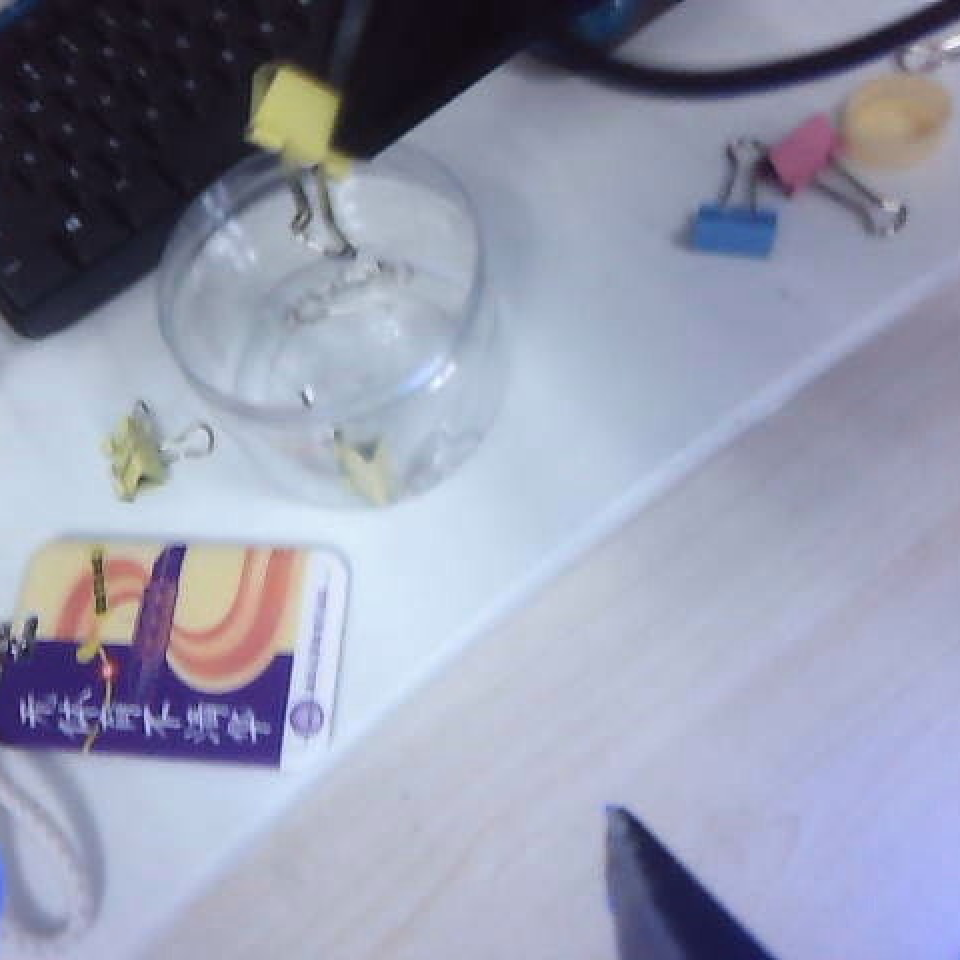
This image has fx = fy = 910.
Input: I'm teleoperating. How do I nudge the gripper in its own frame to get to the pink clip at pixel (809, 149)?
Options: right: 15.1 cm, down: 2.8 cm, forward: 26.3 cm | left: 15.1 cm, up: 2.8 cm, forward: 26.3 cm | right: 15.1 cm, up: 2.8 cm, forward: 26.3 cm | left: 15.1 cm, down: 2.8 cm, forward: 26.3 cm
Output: right: 15.1 cm, up: 2.8 cm, forward: 26.3 cm
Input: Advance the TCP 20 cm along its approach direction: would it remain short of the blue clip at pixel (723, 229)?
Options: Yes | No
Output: Yes
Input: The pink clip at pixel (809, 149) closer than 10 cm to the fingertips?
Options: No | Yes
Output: No
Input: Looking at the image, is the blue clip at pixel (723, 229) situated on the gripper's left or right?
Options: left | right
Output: right
